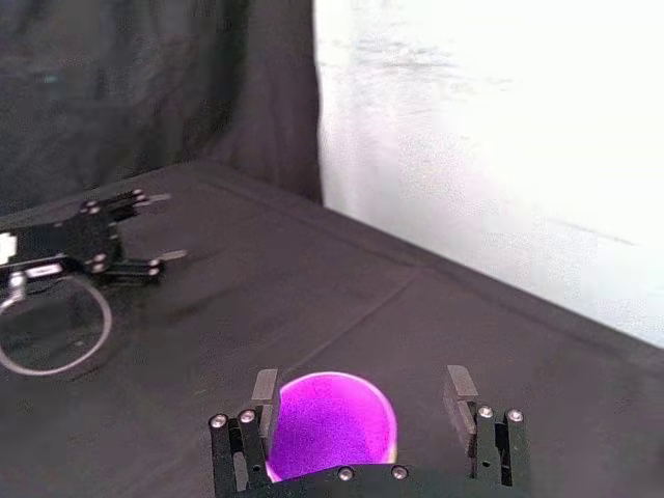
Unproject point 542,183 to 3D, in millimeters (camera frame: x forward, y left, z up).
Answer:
(621, -315, 111)

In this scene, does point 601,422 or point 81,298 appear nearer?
point 601,422

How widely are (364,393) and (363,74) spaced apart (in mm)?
728

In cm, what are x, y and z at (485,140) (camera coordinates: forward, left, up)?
(66.4, -24.3, 18.8)

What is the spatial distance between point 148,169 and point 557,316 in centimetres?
73.5

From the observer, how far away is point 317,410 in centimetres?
22.0

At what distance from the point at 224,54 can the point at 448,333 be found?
0.67 meters

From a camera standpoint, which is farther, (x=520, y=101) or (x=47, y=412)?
(x=520, y=101)

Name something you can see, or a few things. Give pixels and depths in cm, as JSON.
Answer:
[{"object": "purple cup", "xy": [329, 420], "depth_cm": 22.4}]

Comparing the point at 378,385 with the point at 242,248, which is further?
the point at 242,248

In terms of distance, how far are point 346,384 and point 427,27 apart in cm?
64.2

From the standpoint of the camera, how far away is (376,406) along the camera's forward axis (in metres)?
0.20

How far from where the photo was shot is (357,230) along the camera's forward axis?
552 mm

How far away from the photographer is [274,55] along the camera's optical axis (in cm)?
77.8

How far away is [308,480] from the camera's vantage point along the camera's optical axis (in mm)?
118

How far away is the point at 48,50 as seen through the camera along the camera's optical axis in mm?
610

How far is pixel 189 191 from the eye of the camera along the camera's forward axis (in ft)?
2.30

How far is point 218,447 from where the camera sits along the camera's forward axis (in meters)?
0.14
